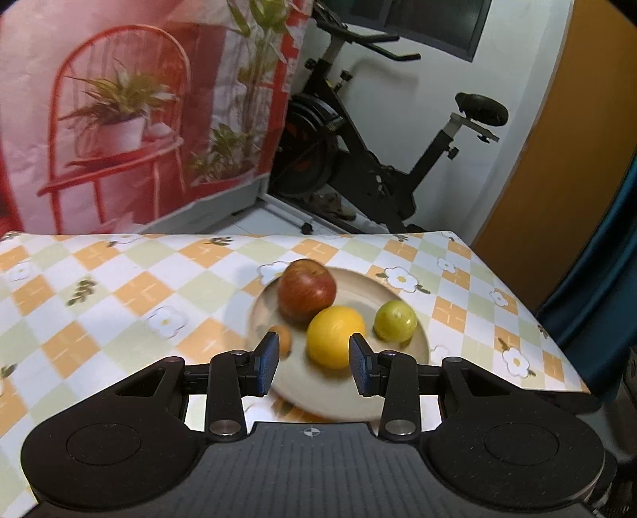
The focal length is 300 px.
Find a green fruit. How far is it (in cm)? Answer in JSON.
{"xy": [395, 321], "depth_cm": 31.2}
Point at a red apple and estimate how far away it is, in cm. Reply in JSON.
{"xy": [307, 289], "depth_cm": 29.4}
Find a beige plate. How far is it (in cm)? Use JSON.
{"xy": [418, 346], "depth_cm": 31.5}
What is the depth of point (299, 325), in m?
0.32
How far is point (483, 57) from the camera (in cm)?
89.5
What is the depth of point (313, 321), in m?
0.28
